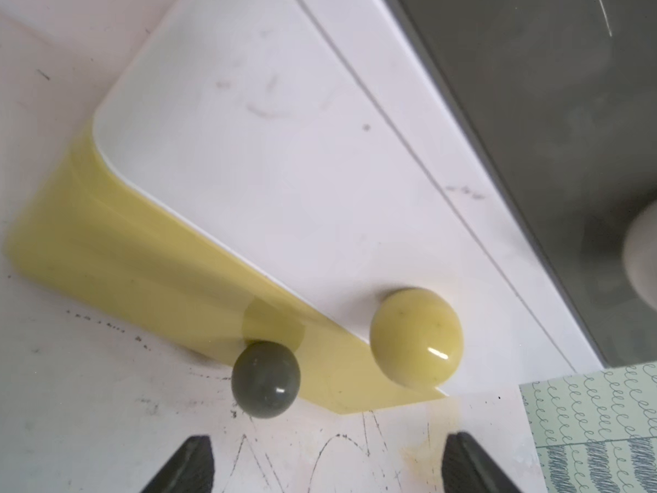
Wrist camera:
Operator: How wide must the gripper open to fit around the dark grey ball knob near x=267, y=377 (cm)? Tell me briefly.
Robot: About 2.7 cm.
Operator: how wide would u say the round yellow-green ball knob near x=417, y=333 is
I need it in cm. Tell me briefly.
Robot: Probably around 2.7 cm.
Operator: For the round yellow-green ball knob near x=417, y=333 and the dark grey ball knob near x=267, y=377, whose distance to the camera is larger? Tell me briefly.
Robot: Probably the dark grey ball knob.
